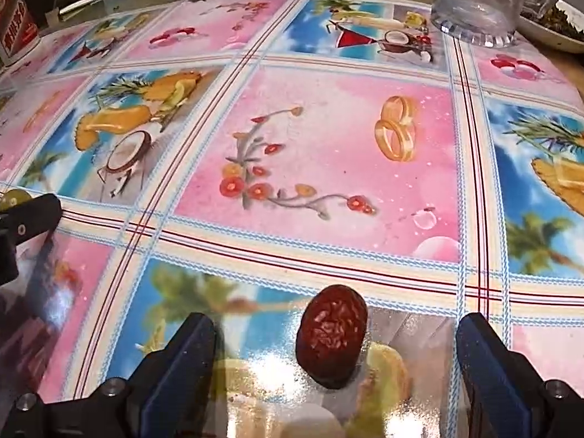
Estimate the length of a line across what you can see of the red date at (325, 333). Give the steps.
Physical size ≈ 2.1 cm
Endpoints: (299, 325), (362, 345)
Size in the image = √((362 − 299)² + (345 − 325)²) = 66 px
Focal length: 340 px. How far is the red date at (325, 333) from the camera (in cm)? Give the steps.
Distance = focal length × physical size / size in the image = 340 × 2.1 / 66 = 10.8 cm
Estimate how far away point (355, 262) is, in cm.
13.1
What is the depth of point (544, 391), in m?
0.07
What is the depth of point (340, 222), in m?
0.14
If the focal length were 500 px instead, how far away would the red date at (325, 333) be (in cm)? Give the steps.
Distance = focal length × physical size / size in the image = 500 × 2.1 / 66 = 15.9 cm
